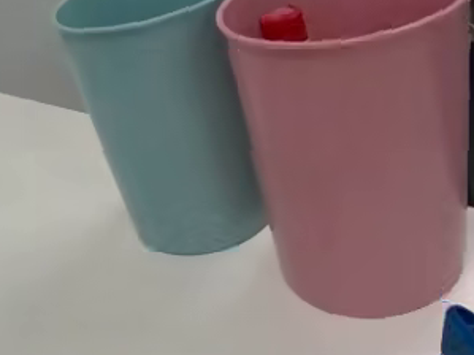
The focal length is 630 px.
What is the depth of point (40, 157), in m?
0.778
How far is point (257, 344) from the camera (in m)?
0.454
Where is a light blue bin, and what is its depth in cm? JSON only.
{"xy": [154, 72], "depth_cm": 45.6}
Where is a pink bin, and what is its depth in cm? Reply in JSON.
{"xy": [360, 152], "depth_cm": 37.4}
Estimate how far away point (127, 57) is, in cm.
45.2
